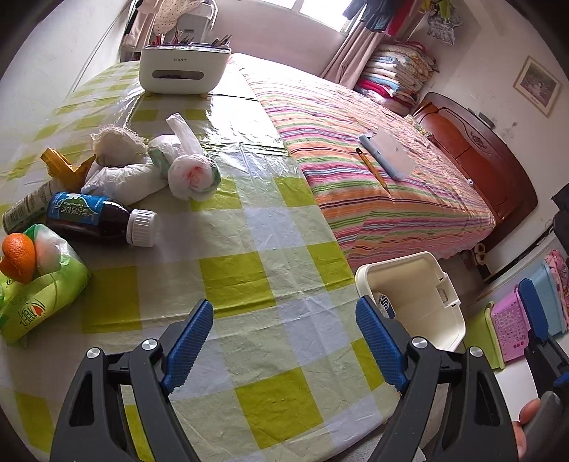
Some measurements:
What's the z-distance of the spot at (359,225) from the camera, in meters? 0.364 m.
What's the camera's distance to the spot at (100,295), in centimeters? 12.6 cm.
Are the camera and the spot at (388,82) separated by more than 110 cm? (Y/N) Y.
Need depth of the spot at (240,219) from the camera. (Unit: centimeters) 22.6 cm.
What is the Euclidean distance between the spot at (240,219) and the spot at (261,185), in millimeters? 68 mm.
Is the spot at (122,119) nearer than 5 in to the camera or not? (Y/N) N.
